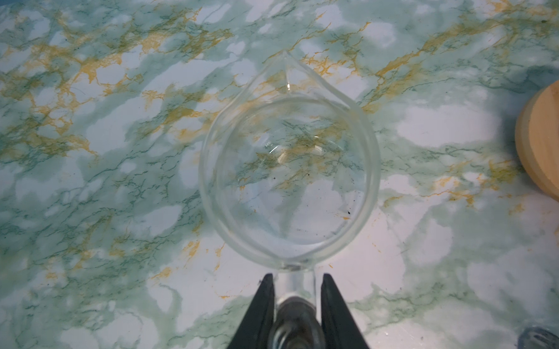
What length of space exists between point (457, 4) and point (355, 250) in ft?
0.802

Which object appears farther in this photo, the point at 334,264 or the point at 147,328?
the point at 147,328

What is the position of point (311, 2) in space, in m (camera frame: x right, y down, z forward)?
(0.035, -0.176, 0.219)

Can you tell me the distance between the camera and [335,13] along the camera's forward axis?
21.2 centimetres

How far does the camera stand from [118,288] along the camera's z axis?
8.55 inches

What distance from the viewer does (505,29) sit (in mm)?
174

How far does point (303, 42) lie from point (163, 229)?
225 millimetres

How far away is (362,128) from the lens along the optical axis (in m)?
0.190

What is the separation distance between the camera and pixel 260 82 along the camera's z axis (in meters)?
0.218

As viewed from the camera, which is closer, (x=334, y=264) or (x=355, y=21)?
(x=334, y=264)

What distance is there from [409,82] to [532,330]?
20.2cm

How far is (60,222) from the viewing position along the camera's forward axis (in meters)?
0.241

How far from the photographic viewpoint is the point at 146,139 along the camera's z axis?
23.6cm

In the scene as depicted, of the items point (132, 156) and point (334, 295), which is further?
point (132, 156)

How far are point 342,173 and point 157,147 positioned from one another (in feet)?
0.628

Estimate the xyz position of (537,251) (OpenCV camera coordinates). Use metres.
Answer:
(0.200, 0.057, 0.150)

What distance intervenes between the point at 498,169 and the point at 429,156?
0.178 ft

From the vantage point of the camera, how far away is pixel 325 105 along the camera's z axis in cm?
20.0

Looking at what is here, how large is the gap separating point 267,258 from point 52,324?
8.39 inches

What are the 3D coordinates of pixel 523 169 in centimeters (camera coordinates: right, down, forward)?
(20.2, -0.3, 15.8)

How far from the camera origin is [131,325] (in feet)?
0.687
